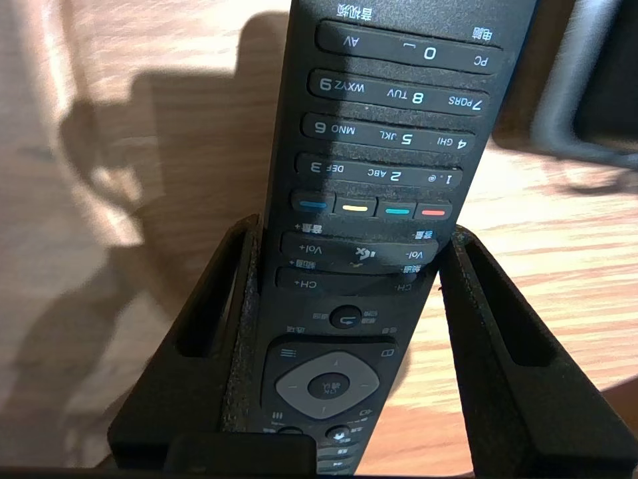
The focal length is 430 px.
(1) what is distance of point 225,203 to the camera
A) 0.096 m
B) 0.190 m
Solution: B
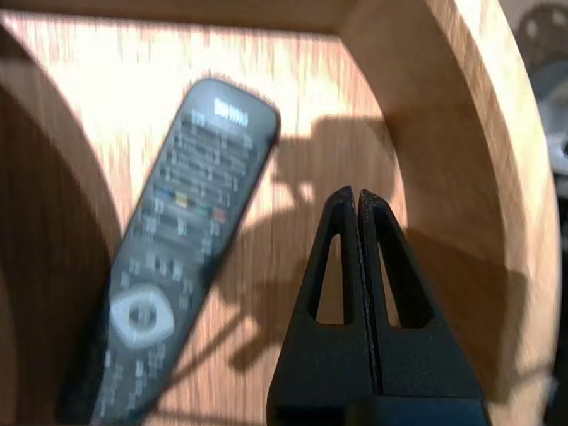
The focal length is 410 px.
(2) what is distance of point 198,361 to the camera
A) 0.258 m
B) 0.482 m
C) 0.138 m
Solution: A
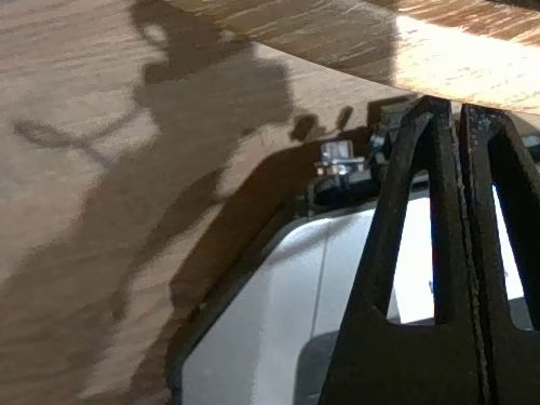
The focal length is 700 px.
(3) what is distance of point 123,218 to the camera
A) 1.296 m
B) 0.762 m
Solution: B
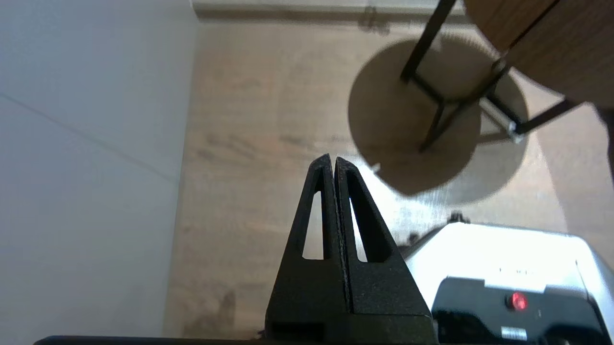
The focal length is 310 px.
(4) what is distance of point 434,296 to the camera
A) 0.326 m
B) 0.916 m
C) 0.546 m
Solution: C
